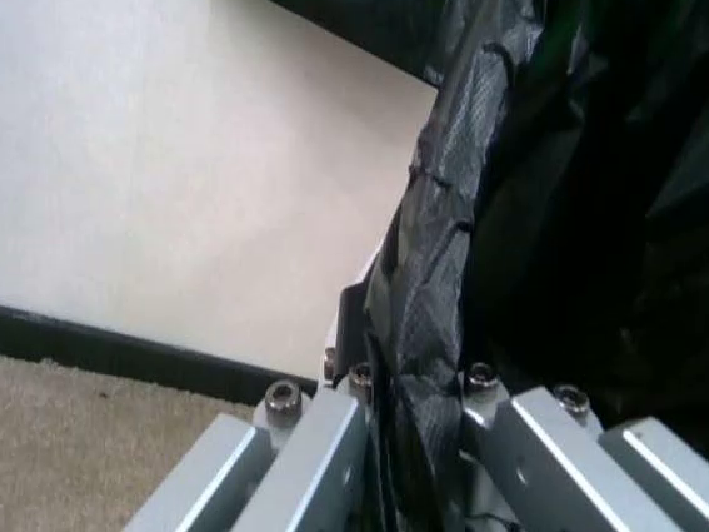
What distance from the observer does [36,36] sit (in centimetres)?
40.8

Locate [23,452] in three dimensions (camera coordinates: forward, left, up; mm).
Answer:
(438, 357, -151)

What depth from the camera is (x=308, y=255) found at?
54.4 centimetres

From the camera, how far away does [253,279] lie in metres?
0.543

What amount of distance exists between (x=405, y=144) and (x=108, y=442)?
0.449 metres

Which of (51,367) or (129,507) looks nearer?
(129,507)

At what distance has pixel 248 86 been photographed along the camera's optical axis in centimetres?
45.7

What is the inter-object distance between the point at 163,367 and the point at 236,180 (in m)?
0.228

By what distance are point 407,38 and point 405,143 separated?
0.358ft

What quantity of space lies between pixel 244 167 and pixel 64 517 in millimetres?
333

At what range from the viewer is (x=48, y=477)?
430 mm

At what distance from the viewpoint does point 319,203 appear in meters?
0.520

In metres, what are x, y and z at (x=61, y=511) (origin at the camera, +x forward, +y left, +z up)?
(0.413, 0.298, -0.188)

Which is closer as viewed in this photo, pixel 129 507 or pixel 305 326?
pixel 129 507

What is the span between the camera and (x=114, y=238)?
491 millimetres

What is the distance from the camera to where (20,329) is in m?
0.502
